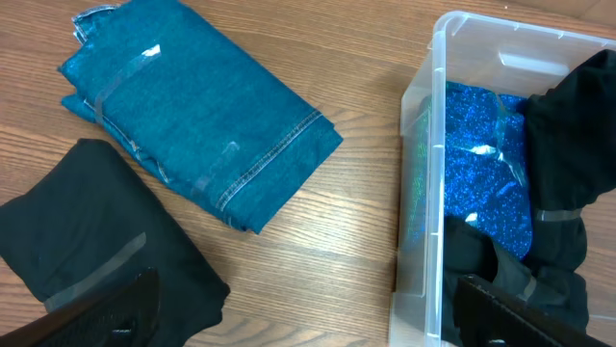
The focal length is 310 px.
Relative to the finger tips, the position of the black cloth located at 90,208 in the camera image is higher.
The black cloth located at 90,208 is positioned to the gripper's left.
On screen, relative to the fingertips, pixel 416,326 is lower.
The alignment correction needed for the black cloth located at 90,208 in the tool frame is 22.7 cm to the left and 10.2 cm down.
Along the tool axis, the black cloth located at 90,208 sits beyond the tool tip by 20.2 cm.
